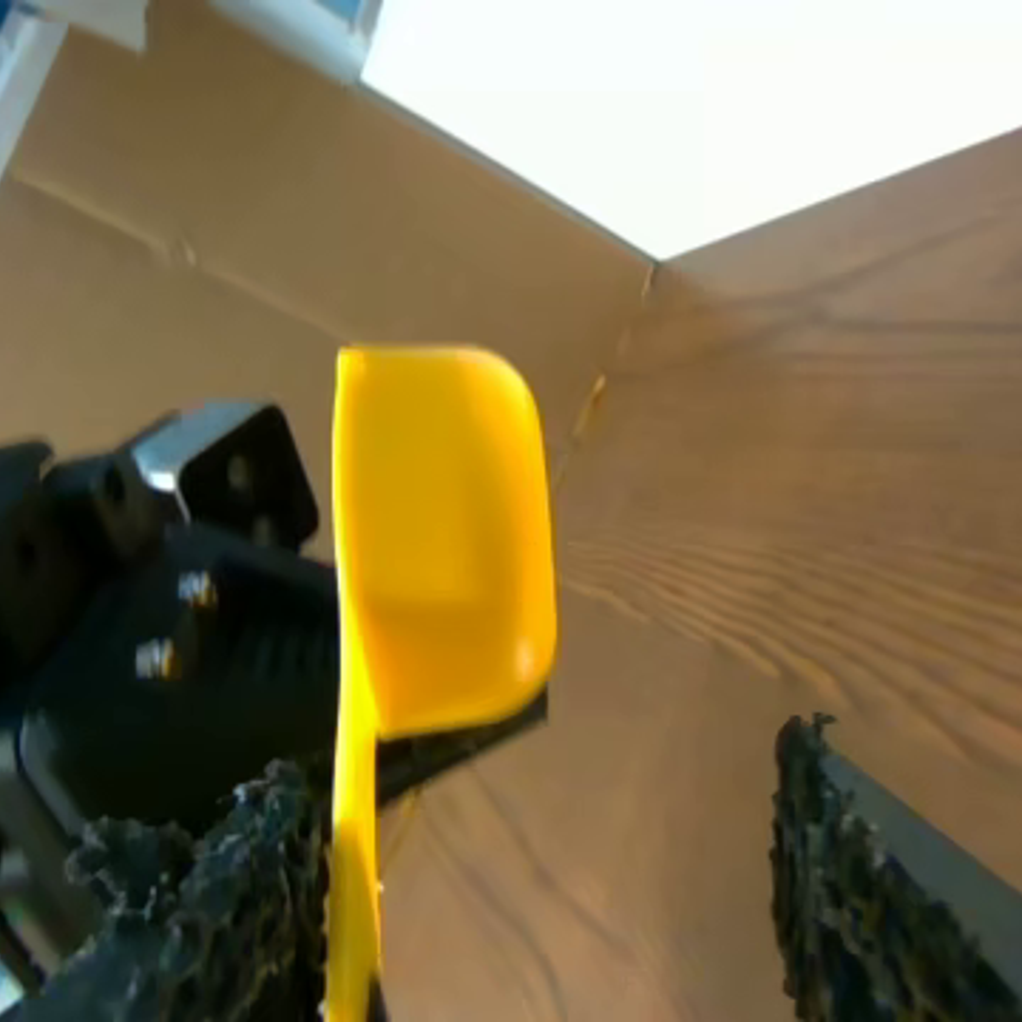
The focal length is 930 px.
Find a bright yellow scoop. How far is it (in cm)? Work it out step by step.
Location: (444, 540)
Edges: (342, 684), (540, 687)
Span in pixels = √((540 - 342)² + (687 - 684)²) = 198 px
True span ≈ 2.7 cm
Distance from the camera = focal length · true span / span in pixels = 930 · 2.7 / 198 = 12.7 cm
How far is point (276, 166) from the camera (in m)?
0.83
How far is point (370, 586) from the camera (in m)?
0.12
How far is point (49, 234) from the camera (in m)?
0.78
